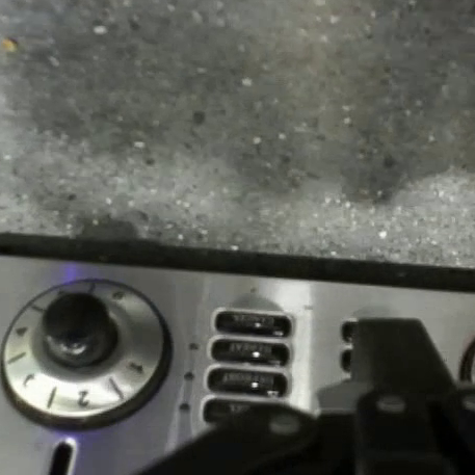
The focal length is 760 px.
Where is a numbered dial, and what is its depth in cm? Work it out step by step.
Position in the image: (82, 350)
Edge pixels: (2, 365), (166, 341)
Size in pixels = sqrt((166 - 2)^2 + (365 - 341)^2) = 166 px
True size: about 4.8 cm
Distance = focal length * true size / size in pixels = 760 * 4.8 / 166 = 22.0 cm
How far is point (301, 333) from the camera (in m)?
0.239
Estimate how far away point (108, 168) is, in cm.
23.1
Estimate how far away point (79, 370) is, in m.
0.219
